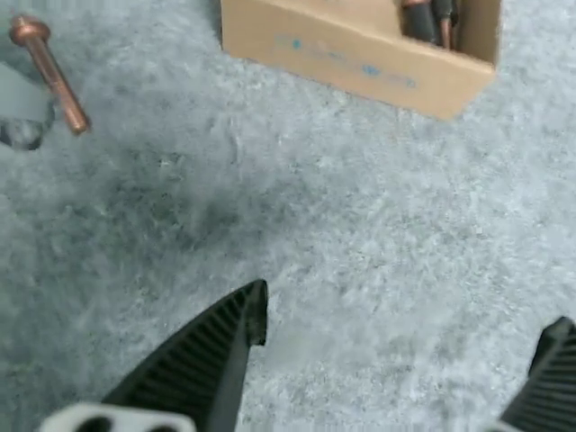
**Question:** Compare the spot at pixel (547, 360) with the bolt located at (49, 73): which one is closer to the camera?
**Answer:** the spot at pixel (547, 360)

**Question:** Compare the spot at pixel (262, 334) with the spot at pixel (352, 171): which one is closer to the camera?
**Answer:** the spot at pixel (262, 334)

**Question:** Compare the spot at pixel (342, 47) with the spot at pixel (505, 134): which one is closer to the camera?
**Answer:** the spot at pixel (342, 47)

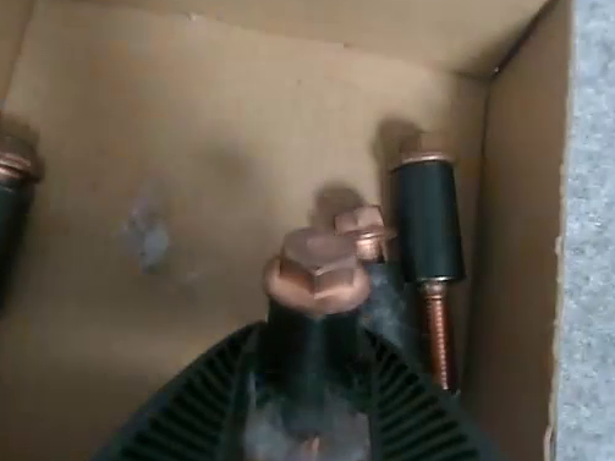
**Question:** Compare the spot at pixel (527, 236) with the copper bolt located at (314, 276): which one is closer to the camera?
**Answer:** the copper bolt located at (314, 276)

**Question:** Compare the black sleeve located at (306, 365) with the box located at (522, 187): which one is closer to the camera?
**Answer:** the black sleeve

**Question:** Compare the spot at pixel (483, 355) with the spot at pixel (342, 250): which one is closer to the camera?
**Answer:** the spot at pixel (342, 250)

